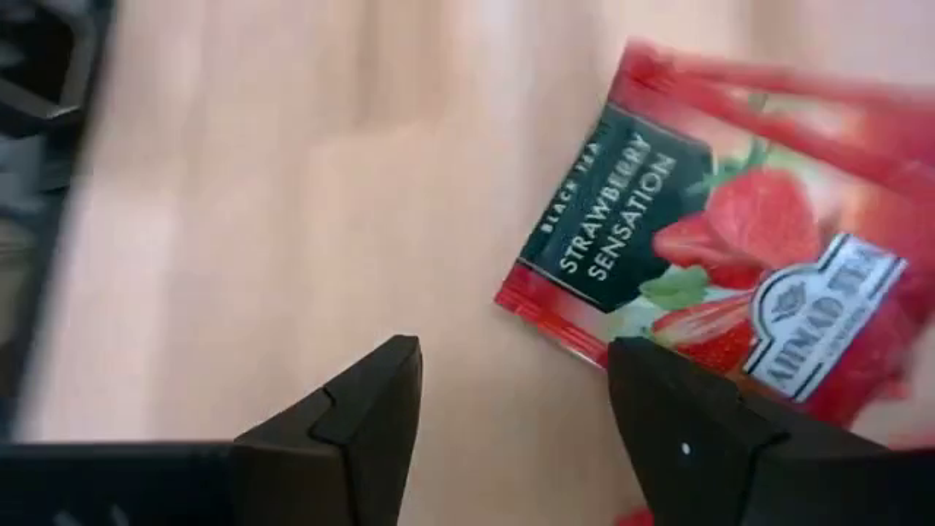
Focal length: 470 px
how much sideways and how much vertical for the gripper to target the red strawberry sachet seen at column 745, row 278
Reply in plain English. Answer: 0.050 m right and 0.017 m up should do it.
